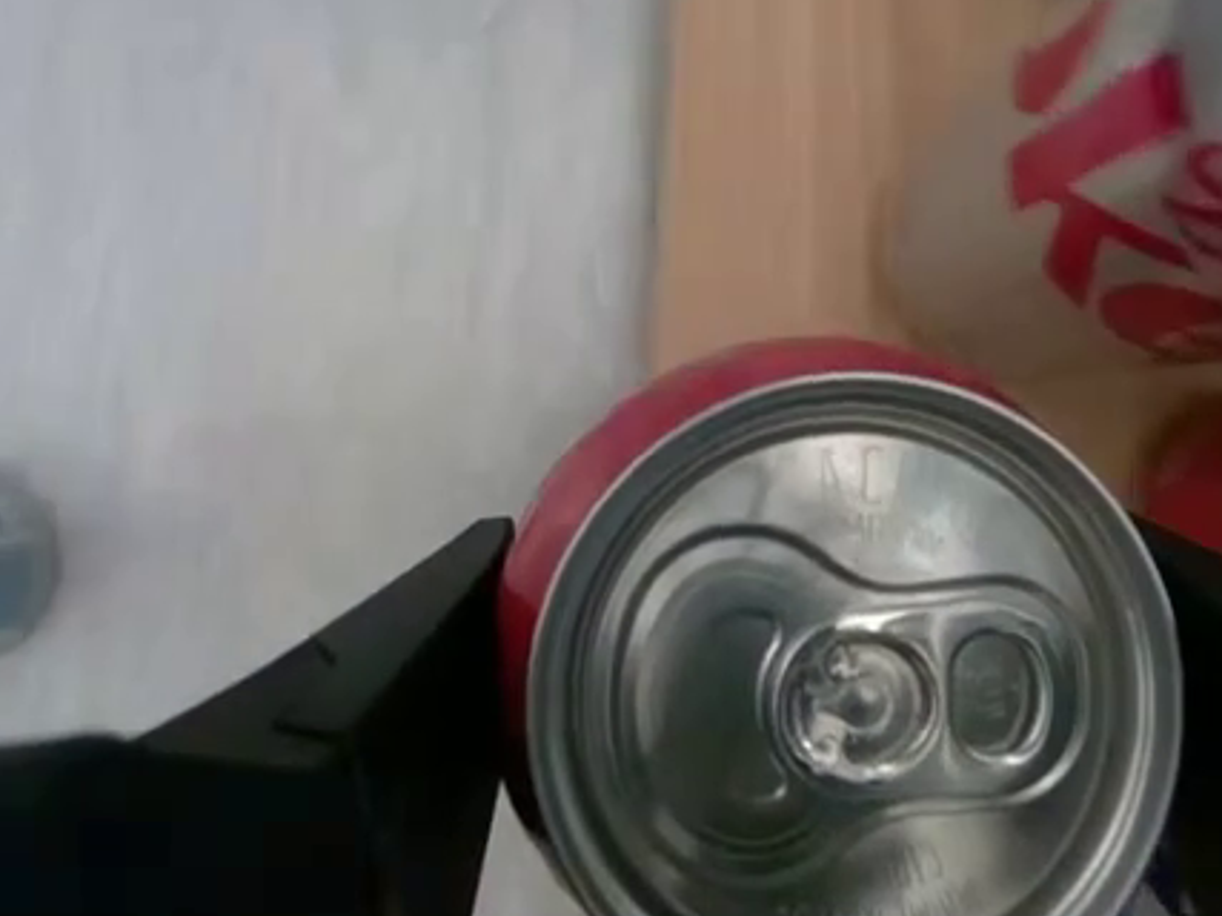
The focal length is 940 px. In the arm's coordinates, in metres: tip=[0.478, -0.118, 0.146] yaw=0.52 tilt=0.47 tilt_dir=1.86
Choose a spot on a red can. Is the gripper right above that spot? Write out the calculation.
Red can: pixel (842, 656)
Going straight down, the gripper lands at: (811, 580)
Error right in the picture ~ -0.003 m
Error up in the picture ~ -0.004 m
Picture right, in the arm's axes = (cos(yaw), sin(yaw)) = (cos(0.52), sin(0.52)) = (0.868, 0.497)
Picture up, in the arm's axes = (-sin(yaw), cos(yaw)) = (-0.497, 0.868)
Move = error right * picture right + error up * picture up = -0.003 * (0.868, 0.497) + (-0.004) * (-0.497, 0.868) = (-0.001, -0.005) m
New position = tip + move = (0.478, -0.118) + (-0.001, -0.005) = (0.477, -0.123) m
Length of the move = sqrt((-0.001)**2 + (-0.005)**2) = 0.005 m
Lined up (within 0.02 m)? 0.005 < 0.02, so yes
